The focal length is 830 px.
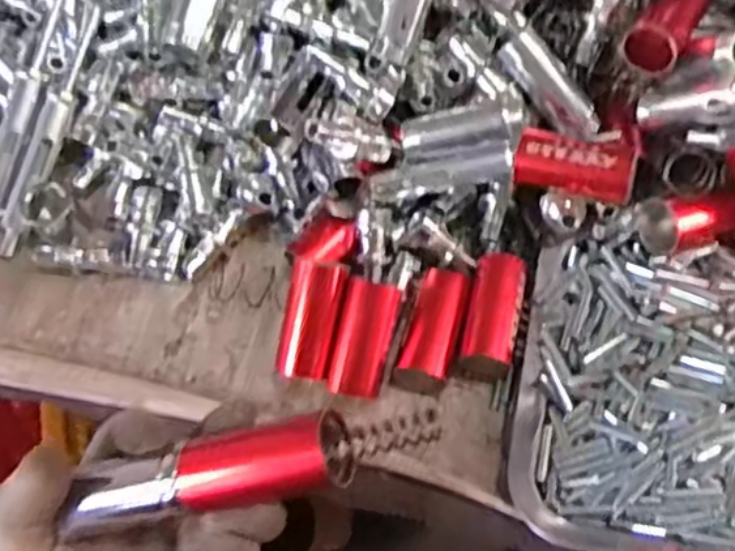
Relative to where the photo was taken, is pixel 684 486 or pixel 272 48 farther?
pixel 272 48

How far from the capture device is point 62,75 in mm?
528

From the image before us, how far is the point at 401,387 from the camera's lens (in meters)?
0.447

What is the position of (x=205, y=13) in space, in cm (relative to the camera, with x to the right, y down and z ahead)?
(-9.1, -14.8, 48.1)

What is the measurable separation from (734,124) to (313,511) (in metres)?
0.564

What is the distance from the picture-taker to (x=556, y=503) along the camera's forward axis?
402 mm

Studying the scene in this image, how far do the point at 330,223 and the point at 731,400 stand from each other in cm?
23.6

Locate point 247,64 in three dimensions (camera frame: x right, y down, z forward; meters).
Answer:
(-0.071, -0.125, 0.504)

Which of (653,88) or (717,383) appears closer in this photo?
(717,383)

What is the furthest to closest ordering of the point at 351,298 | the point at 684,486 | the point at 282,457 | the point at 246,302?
1. the point at 246,302
2. the point at 351,298
3. the point at 684,486
4. the point at 282,457

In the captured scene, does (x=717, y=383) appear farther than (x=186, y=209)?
No

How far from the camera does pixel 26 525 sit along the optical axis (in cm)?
32.7

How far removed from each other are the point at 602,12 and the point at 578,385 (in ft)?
0.692

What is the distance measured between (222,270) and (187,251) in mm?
23

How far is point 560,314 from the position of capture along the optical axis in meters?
0.446

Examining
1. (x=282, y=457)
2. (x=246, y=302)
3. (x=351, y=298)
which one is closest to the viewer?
(x=282, y=457)

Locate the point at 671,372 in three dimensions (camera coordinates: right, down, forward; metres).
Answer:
(0.152, 0.049, 0.405)

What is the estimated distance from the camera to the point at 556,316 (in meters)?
0.447

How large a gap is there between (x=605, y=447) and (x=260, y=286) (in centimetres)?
21.1

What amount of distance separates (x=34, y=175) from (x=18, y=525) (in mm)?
249

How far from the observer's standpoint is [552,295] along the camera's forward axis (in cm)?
45.0

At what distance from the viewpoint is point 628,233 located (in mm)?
441

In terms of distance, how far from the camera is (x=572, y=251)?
1.489 feet
